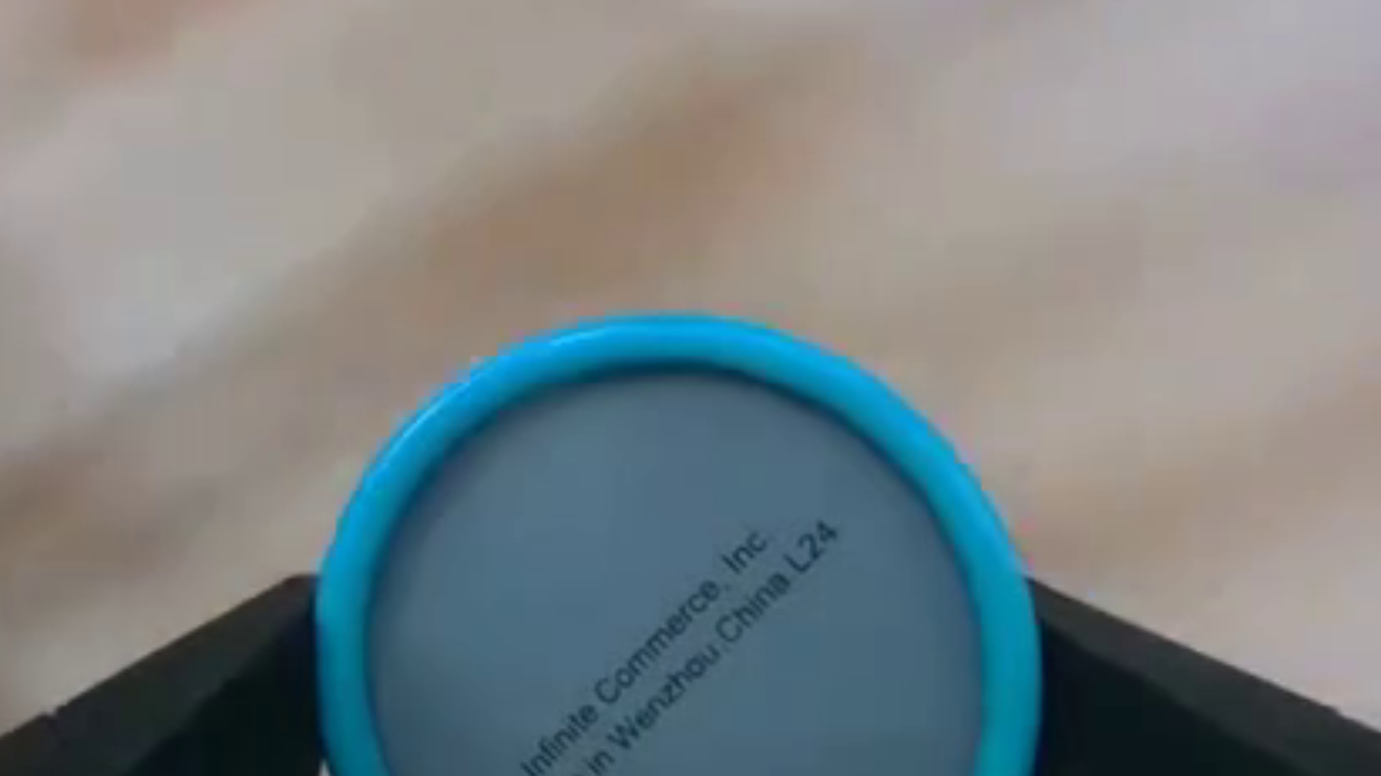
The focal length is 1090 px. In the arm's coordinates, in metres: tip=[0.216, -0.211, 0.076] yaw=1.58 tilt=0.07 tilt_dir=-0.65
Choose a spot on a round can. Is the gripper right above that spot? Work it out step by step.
Round can: pixel (677, 656)
Where the gripper would land: (661, 623)
Offset right in the picture ≈ 0.000 m
Offset up in the picture ≈ 0.004 m
Picture right, in the arm's axes = (cos(yaw), sin(yaw)) = (cos(1.58), sin(1.58)) = (-0.009, 1.000)
Picture up, in the arm's axes = (-sin(yaw), cos(yaw)) = (-1.000, -0.009)
Move = offset right · picture right + offset up · picture up = 0.000 · (-0.009, 1.000) + 0.004 · (-1.000, -0.009) = (-0.004, 0.000) m
New position = tip + move = (0.216, -0.211) + (-0.004, 0.000) = (0.212, -0.211) m
Distance to move = √((-0.004)² + 0.000²) = 0.004 m
Lined up (within 0.02 m)? 0.004 < 0.02, so yes
